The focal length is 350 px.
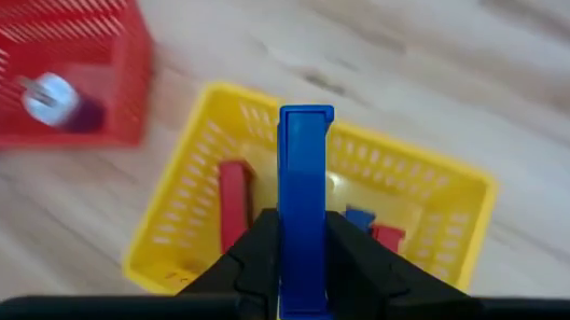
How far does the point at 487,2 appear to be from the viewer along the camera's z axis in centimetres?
24.9

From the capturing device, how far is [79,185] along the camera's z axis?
24.8 cm

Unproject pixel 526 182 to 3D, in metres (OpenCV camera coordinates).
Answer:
(0.147, 0.014, 0.218)

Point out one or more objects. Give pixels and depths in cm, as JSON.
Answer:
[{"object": "white charger", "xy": [46, 97], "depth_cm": 22.0}]

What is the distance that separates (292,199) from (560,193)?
201mm

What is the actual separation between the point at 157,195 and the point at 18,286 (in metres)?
0.152

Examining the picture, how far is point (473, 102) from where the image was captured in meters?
0.233

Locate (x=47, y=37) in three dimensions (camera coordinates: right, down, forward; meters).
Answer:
(-0.190, -0.098, 0.270)

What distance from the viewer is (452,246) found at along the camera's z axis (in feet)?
0.570

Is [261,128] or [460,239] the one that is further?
[261,128]

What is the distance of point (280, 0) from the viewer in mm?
266

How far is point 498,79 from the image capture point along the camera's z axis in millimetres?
235

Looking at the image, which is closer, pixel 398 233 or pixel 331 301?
pixel 331 301

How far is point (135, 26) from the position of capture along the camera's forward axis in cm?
22.5

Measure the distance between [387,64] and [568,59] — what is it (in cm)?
11.3

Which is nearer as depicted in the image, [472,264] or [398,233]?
[472,264]

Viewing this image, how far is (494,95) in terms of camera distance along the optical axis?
0.233 meters

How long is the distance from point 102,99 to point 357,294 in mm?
254
